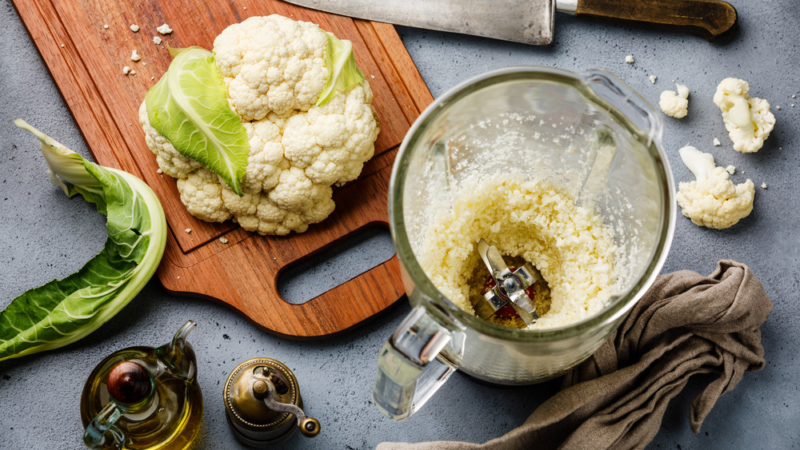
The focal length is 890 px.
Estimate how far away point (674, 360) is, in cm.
55.4
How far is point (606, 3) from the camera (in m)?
0.594
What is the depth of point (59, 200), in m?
0.596
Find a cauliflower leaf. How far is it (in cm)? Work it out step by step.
Location: (199, 116)
Edge pixels: (170, 50), (242, 194)
Span in pixels = √((242 − 170)² + (194 − 50)²) = 161 px
True span ≈ 9.7 cm
Distance from the camera = focal length × true span / span in pixels = 890 × 9.7 / 161 = 53.6 cm
